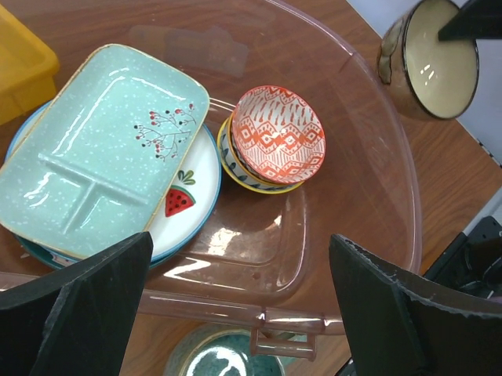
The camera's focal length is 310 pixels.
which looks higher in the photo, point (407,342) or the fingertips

the fingertips

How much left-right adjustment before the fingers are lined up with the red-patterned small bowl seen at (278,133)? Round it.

right by 4 centimetres

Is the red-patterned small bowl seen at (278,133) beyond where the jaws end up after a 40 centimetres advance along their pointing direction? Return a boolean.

false

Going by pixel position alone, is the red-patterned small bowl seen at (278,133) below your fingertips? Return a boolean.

false

